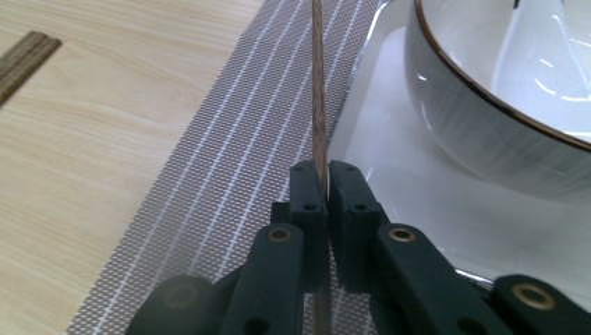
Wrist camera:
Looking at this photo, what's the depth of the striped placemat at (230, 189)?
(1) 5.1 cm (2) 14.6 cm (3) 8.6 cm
2
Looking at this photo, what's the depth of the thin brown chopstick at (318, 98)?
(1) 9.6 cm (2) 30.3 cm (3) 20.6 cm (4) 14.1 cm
4
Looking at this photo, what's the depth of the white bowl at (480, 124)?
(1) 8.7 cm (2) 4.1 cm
1
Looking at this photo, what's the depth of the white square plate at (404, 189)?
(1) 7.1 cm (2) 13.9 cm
2
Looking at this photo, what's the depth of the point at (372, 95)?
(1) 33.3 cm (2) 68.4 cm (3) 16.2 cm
3
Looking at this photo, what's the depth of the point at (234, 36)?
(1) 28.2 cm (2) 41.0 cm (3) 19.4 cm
3
